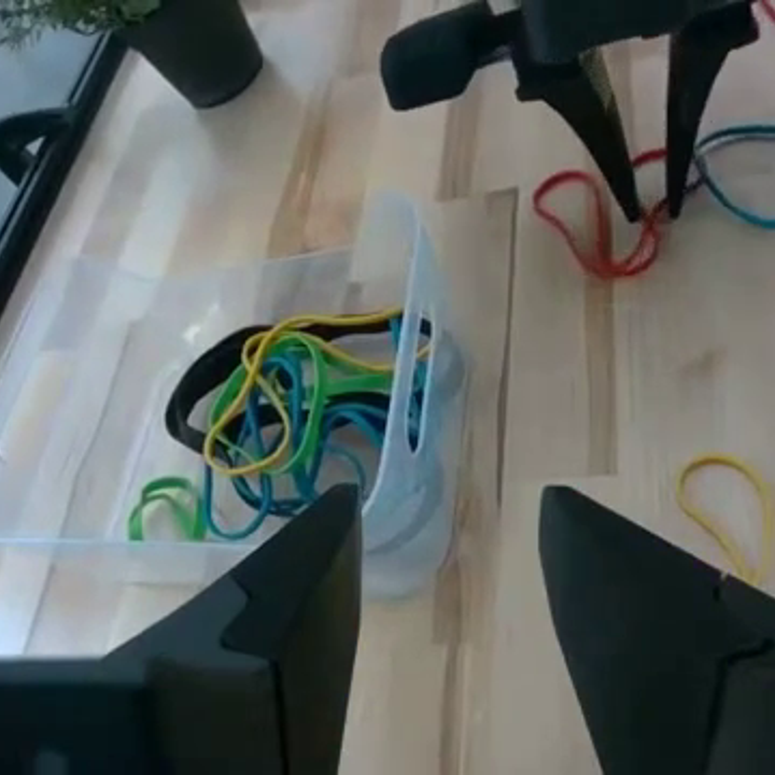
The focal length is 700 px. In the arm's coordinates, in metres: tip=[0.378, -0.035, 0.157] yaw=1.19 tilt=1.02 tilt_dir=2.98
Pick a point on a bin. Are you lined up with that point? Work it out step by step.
Bin: at (18, 485)
Spot straight below the gripper: (581, 714)
Error right in the picture: about -0.286 m
Error up in the picture: about 0.140 m
Picture right, in the arm's axes = (cos(yaw), sin(yaw)) = (cos(1.19), sin(1.19)) = (0.372, 0.928)
Picture up, in the arm's axes = (-sin(yaw), cos(yaw)) = (-0.928, 0.372)
Move = error right * picture right + error up * picture up = -0.286 * (0.372, 0.928) + 0.140 * (-0.928, 0.372) = (-0.236, -0.213) m
New position = tip + move = (0.378, -0.035) + (-0.236, -0.213) = (0.142, -0.248) m
Length of the move = sqrt((-0.236)^2 + (-0.213)^2) = 0.318 m
Lined up (within 0.02 m)? 0.318 >= 0.02, so no
